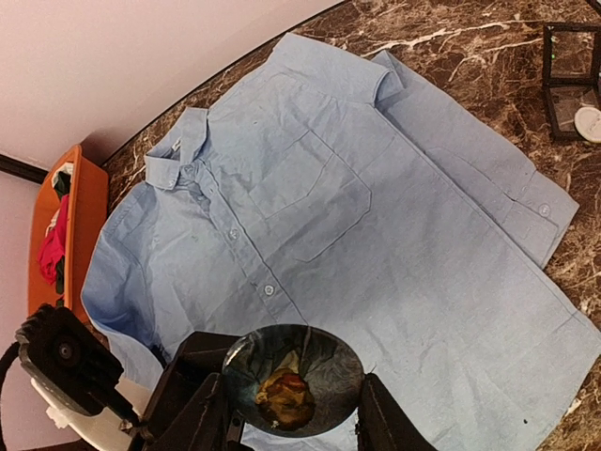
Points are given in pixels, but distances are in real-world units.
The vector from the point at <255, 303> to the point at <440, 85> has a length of 33 centimeters.
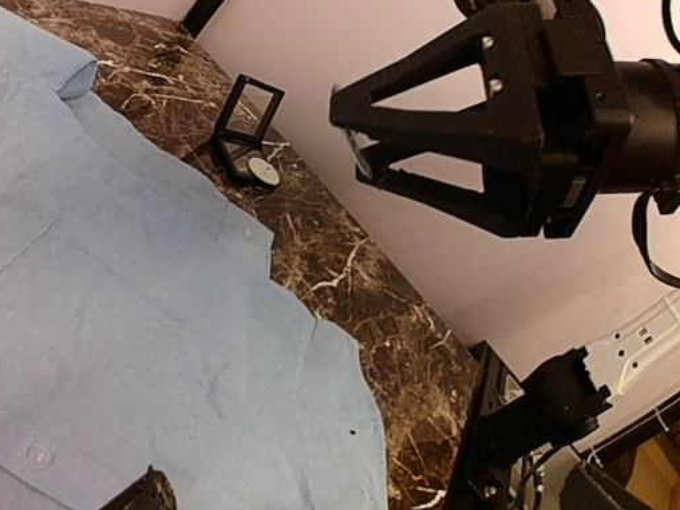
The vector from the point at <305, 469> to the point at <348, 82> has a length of 55 centimeters.
